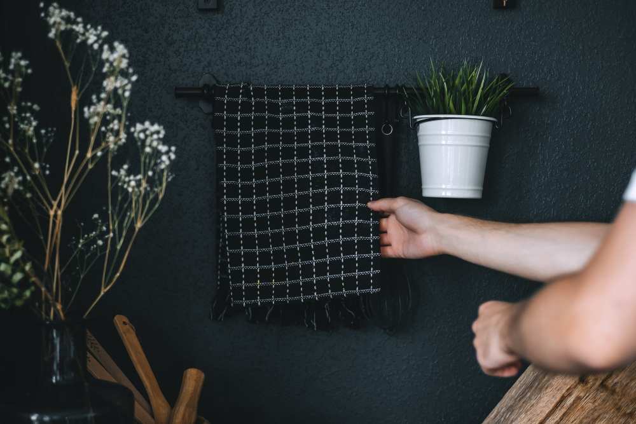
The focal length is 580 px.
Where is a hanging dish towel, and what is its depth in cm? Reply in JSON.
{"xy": [295, 192], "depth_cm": 91.0}
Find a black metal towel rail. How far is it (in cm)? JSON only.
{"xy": [388, 91], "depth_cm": 93.6}
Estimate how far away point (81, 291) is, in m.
0.978
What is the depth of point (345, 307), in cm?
94.6
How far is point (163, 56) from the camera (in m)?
0.975
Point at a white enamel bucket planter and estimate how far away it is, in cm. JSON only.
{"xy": [453, 154], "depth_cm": 86.5}
